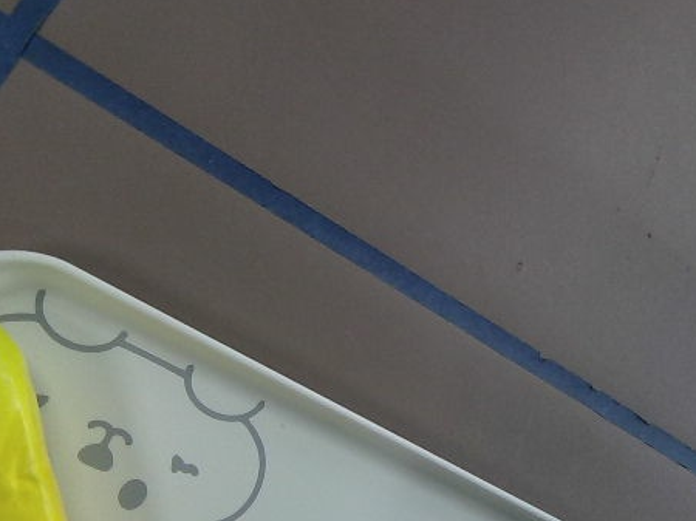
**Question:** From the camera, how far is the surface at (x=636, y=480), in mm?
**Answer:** 318 mm

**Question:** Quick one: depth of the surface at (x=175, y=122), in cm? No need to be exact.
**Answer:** 27 cm

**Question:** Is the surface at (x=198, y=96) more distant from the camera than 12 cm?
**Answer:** Yes

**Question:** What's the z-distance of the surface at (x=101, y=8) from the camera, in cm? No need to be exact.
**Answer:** 26 cm

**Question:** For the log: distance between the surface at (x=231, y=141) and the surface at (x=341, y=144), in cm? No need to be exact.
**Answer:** 4 cm

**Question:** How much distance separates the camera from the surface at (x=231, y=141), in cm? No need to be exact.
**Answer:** 27 cm

